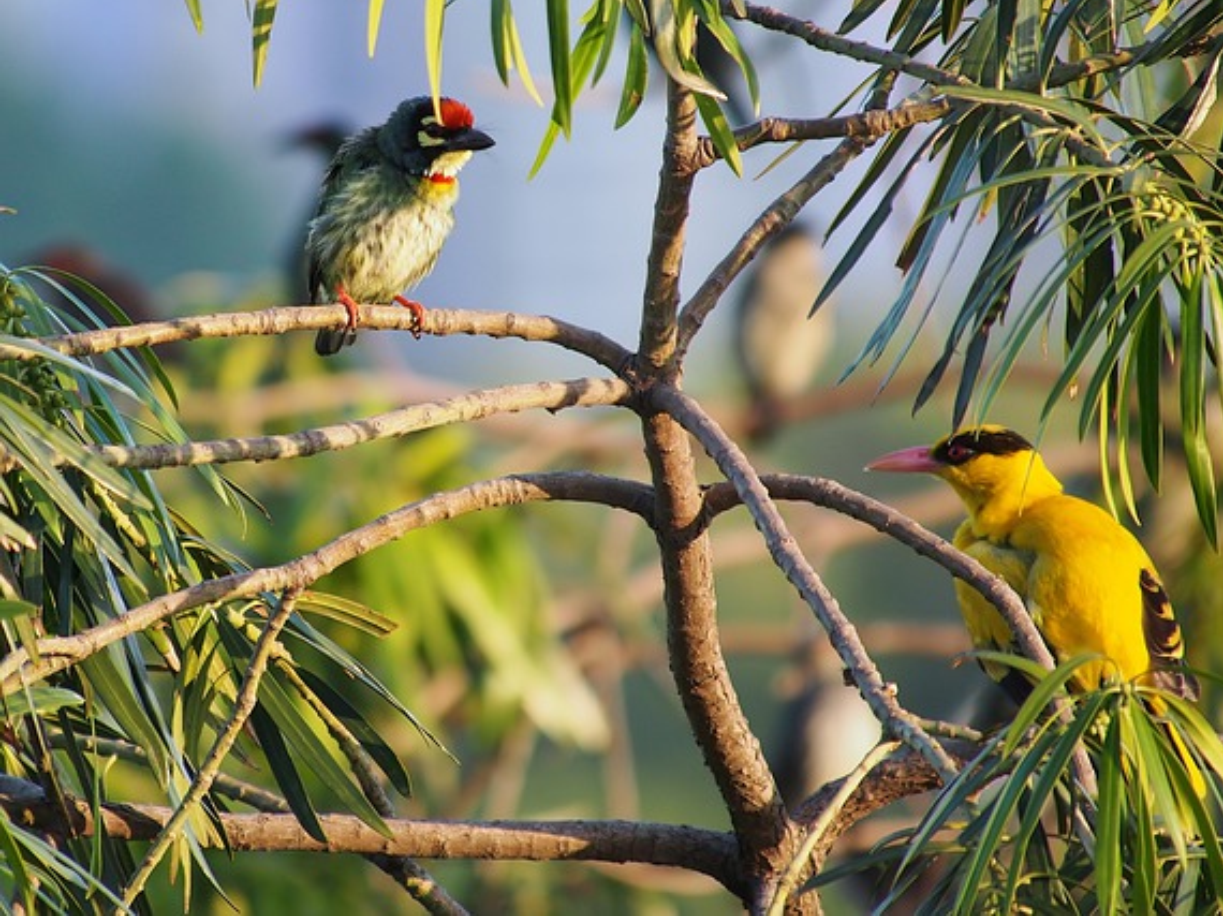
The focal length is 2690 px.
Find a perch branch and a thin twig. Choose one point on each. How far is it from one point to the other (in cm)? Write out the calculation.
Perch branch: at (365, 427), depth ≈ 149.5 cm
Thin twig: at (807, 578), depth ≈ 143.2 cm
Gap in the image plane ≈ 25.5 cm
Depth gap = 149.5 − 143.2 = 6.3 cm
Total distance = √(gap in the image plane² + depth gap²) = √(25.5² + 6.3²) = 26.3 cm
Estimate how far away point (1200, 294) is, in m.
1.36
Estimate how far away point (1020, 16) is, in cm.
158.6
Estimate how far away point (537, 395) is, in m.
1.60
